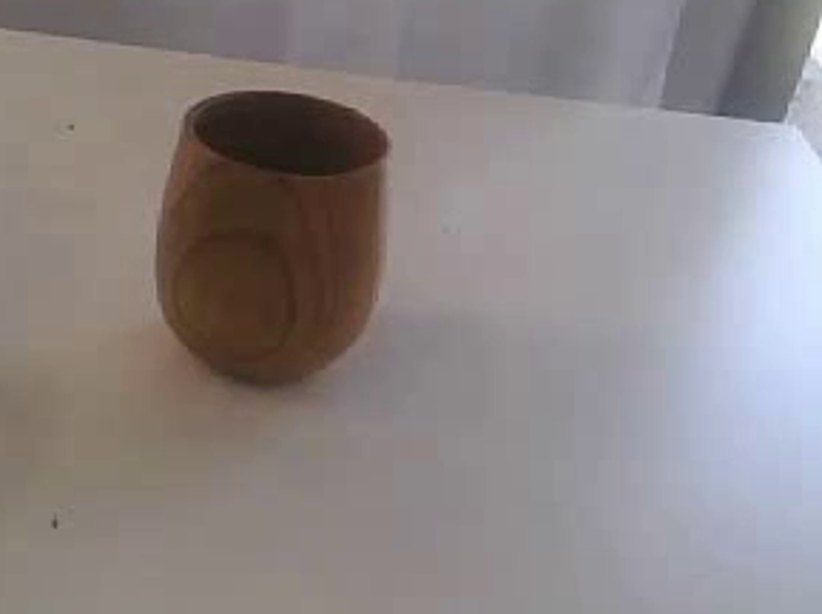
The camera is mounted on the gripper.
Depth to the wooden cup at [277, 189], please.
about 408 millimetres
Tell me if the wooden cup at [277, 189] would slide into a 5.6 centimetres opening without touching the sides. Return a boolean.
false
